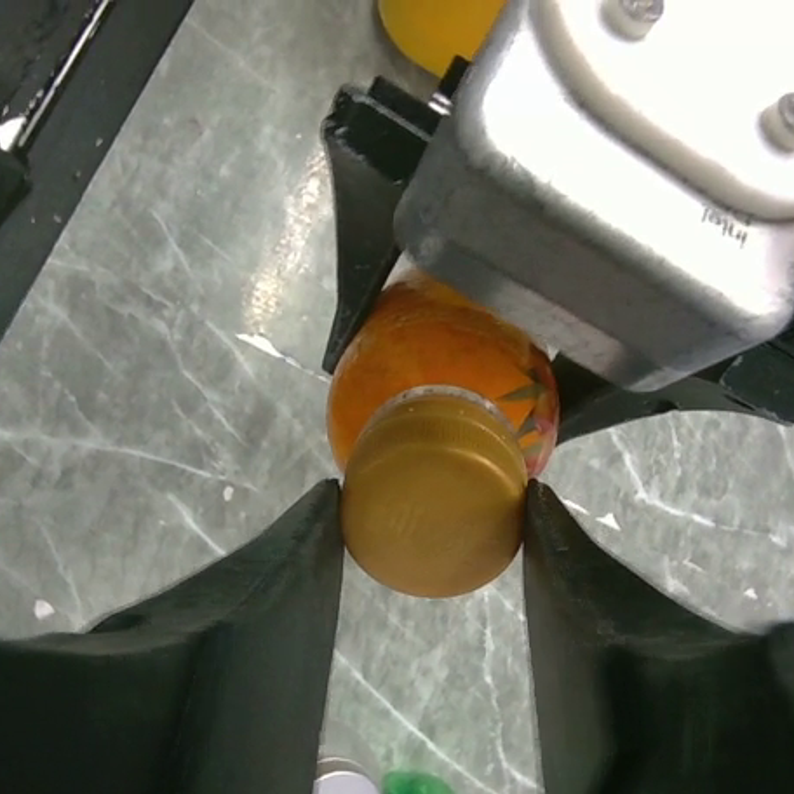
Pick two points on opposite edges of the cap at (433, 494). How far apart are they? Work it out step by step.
Actual size ≈ 4.3 cm
Endpoints: (425, 596), (442, 393)
Size in pixels = √((442 − 425)² + (596 − 393)²) = 204 px
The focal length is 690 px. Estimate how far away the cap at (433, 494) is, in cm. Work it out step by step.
Distance = focal length × actual size / size in pixels = 690 × 4.3 / 204 = 14.5 cm
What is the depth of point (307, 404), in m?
0.41
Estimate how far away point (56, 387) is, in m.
0.35
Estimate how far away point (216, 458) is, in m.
0.39
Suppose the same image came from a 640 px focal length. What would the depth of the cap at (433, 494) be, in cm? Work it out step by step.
Distance = focal length × actual size / size in pixels = 640 × 4.3 / 204 = 13.5 cm
